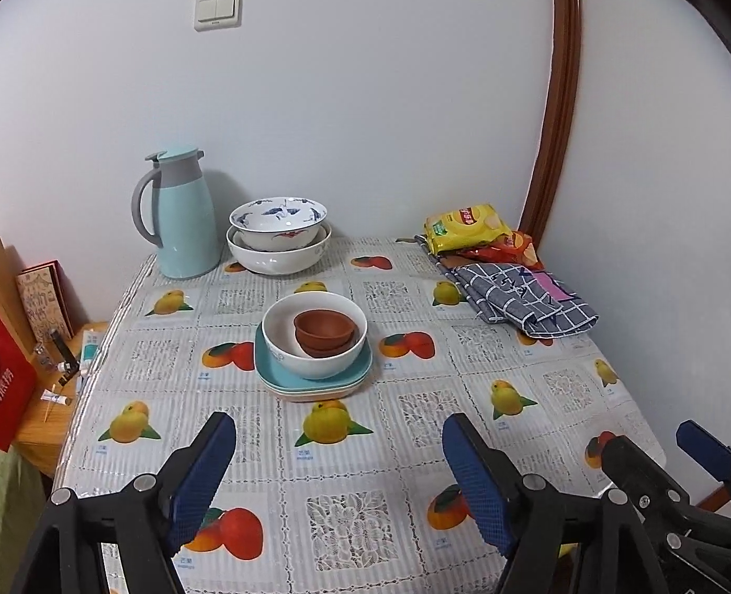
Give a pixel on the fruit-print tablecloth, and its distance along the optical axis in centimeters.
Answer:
(344, 533), 24.1 centimeters

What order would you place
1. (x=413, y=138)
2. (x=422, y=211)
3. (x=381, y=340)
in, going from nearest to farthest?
(x=381, y=340) < (x=413, y=138) < (x=422, y=211)

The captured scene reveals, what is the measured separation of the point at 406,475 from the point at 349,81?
68.2 centimetres

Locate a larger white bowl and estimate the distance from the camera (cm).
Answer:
(279,259), 51.8 cm

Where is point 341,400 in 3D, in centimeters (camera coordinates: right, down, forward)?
(-2.7, 12.4, 37.1)

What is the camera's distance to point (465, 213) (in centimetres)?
68.4

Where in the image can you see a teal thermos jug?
(182,220)

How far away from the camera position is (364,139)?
635 mm

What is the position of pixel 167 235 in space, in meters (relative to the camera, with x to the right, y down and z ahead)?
(-0.348, -0.119, 0.489)

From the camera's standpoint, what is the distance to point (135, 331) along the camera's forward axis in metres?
0.412

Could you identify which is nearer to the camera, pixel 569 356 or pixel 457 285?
pixel 569 356

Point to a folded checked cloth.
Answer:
(523,298)

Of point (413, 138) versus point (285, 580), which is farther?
point (413, 138)

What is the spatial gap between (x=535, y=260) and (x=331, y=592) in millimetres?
706

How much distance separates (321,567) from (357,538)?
45 mm

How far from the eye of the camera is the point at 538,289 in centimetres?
58.6

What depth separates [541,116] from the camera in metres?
0.674

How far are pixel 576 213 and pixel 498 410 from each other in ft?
1.997

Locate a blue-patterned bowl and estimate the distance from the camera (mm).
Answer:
(279, 220), 643 mm

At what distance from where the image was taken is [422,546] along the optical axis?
23.6 cm

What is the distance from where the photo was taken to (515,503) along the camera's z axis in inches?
2.63

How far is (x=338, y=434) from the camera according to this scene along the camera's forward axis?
33.3cm
